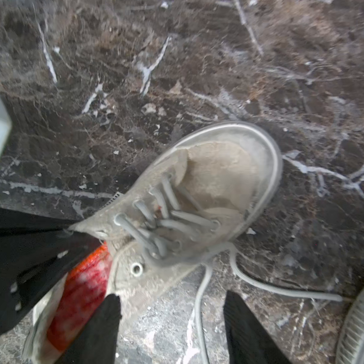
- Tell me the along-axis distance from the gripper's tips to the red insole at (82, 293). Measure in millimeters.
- 41 mm in the pointing direction.
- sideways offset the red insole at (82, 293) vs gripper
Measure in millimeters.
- It's 65 mm left.
